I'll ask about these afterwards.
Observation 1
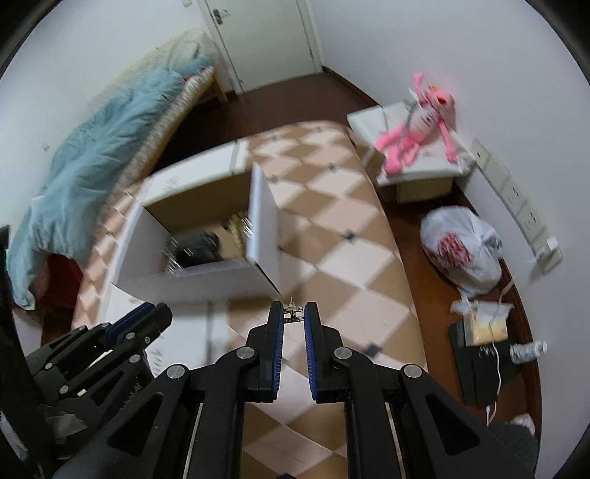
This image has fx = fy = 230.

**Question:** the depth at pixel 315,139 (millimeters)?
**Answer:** 349

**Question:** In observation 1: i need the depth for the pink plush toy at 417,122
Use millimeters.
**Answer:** 590

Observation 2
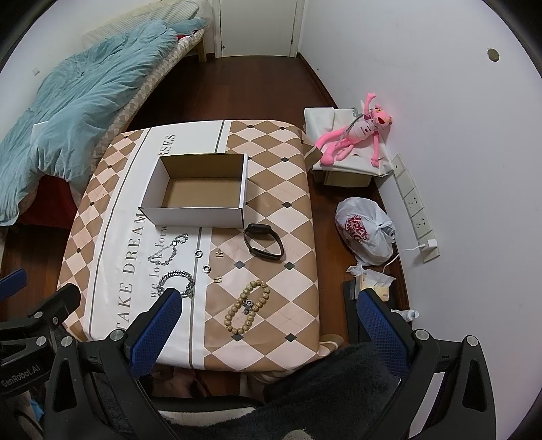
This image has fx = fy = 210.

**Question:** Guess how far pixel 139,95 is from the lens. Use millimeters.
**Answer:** 627

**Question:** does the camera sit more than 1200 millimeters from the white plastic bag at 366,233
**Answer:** no

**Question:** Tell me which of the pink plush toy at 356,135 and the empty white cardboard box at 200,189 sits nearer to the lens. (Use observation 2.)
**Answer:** empty white cardboard box

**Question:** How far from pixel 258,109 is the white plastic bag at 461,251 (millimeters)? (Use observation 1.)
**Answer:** 1698

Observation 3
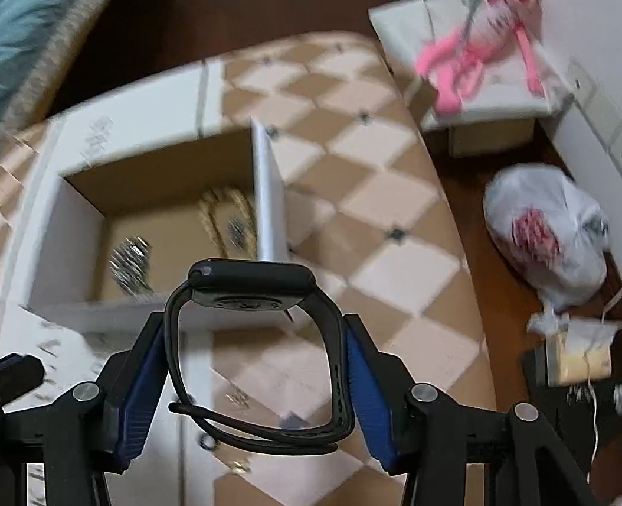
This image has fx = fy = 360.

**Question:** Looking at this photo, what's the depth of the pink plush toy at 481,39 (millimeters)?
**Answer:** 621

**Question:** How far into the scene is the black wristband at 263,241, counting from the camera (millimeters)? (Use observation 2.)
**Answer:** 365

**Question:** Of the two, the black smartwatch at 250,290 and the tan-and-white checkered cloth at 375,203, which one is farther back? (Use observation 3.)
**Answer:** tan-and-white checkered cloth

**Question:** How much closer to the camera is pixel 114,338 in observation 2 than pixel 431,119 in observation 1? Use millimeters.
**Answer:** 493

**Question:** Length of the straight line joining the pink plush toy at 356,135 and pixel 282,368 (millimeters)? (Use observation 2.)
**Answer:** 901

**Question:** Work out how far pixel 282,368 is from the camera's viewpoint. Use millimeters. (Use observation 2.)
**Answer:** 278

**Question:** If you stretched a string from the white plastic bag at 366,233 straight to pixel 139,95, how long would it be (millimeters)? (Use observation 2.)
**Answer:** 1072

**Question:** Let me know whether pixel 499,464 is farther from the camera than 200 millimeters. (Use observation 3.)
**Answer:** no

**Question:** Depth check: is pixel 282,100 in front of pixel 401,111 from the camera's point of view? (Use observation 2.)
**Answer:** no

